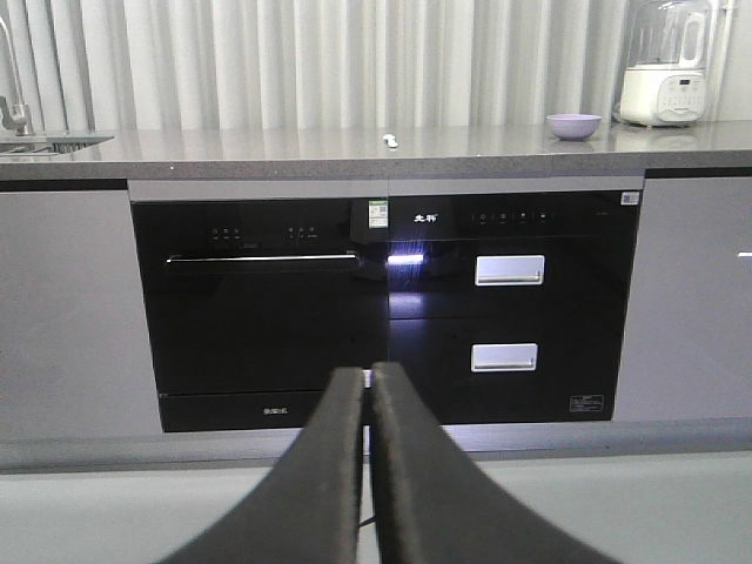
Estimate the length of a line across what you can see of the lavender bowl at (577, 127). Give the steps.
Real size: about 11.4 cm
Edge pixels: (550, 127), (598, 127)
Apparent size = 598 - 550 = 48 px
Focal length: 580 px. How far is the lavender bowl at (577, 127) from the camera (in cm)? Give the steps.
Distance from the camera = focal length * real size / apparent size = 580 * 11.4 / 48 = 137.8 cm
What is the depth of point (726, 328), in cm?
145.5
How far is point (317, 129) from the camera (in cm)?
179.1
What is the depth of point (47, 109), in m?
1.835
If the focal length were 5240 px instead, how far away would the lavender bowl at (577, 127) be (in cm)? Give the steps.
Distance from the camera = focal length * real size / apparent size = 5240 * 11.4 / 48 = 1244.5 cm
